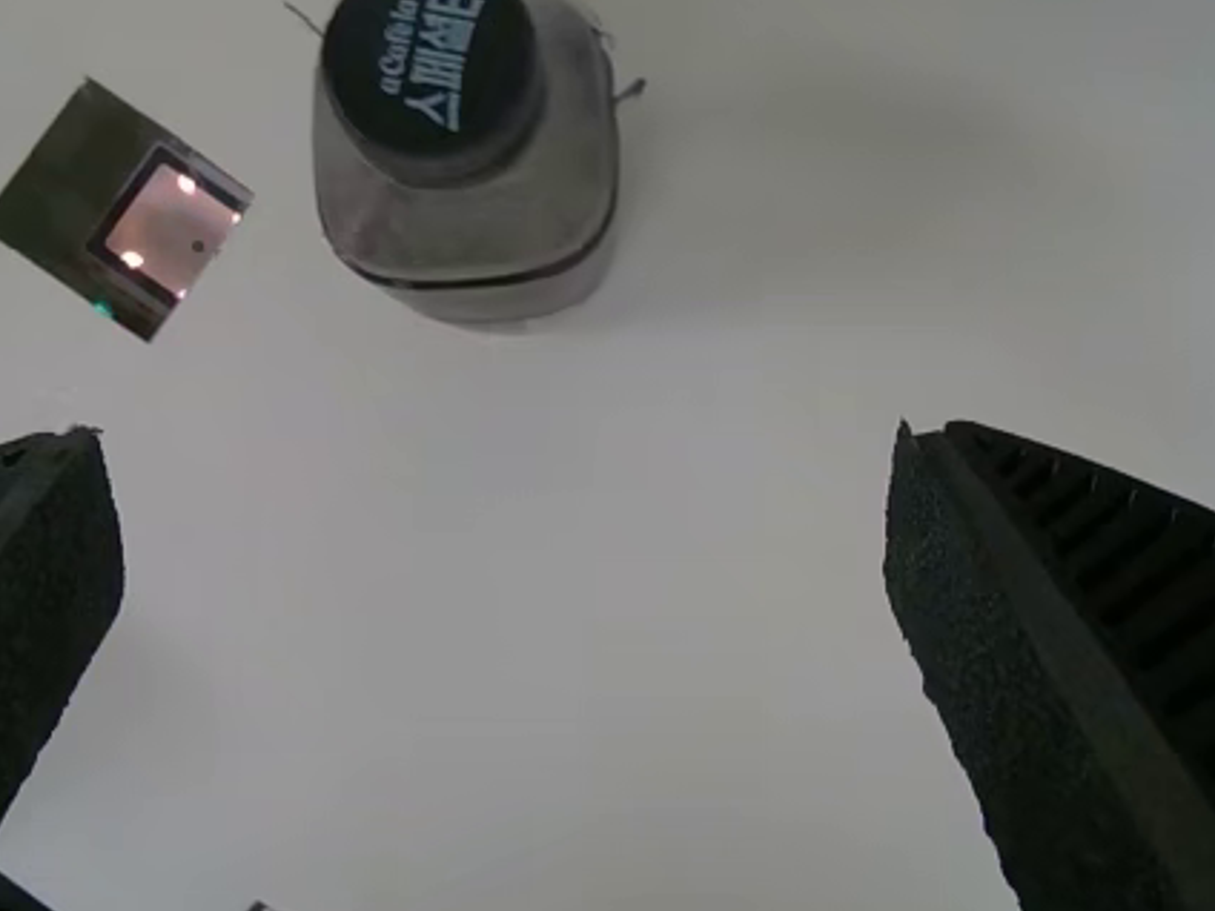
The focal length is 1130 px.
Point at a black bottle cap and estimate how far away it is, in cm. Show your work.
Pixel: (431, 41)
Edges: (339, 115), (528, 20)
Span in pixels = sqrt((528 - 339)**2 + (115 - 20)**2) = 212 px
Physical span ~ 3.7 cm
Depth = focal length * physical span / span in pixels = 1130 * 3.7 / 212 = 19.7 cm
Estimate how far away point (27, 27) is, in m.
0.370
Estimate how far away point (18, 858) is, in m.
0.350
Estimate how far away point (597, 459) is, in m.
0.357
